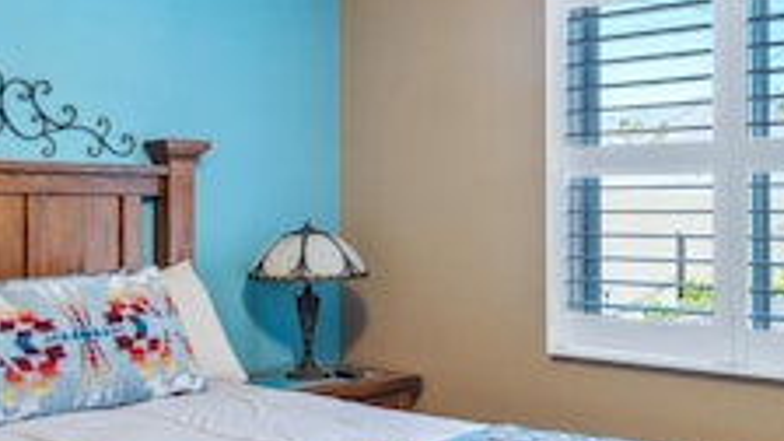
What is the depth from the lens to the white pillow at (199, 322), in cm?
345.5
